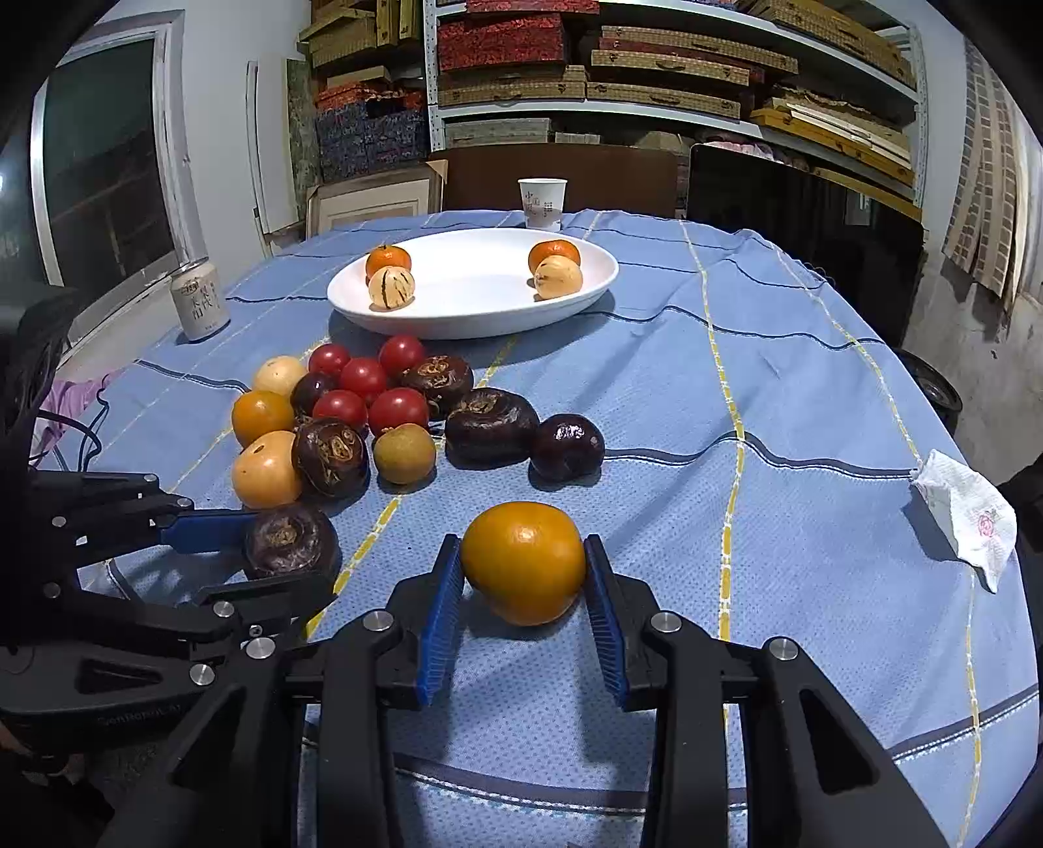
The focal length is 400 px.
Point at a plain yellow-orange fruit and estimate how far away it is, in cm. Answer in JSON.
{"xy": [523, 558], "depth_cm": 10.4}
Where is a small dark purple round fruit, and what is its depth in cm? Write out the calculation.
Location: (566, 445)
Opposite edges: (531, 447), (604, 447)
Size in the image = 604 - 531 = 73 px
Physical size ~ 3.2 cm
Distance = focal length * physical size / size in the image = 400 * 3.2 / 73 = 17.5 cm
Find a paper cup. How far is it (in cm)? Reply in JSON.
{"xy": [541, 192], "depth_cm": 50.4}
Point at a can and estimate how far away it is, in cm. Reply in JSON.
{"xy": [197, 295], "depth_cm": 31.8}
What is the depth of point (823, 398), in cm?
22.1
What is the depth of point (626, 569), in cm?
14.3
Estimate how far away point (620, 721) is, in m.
0.102
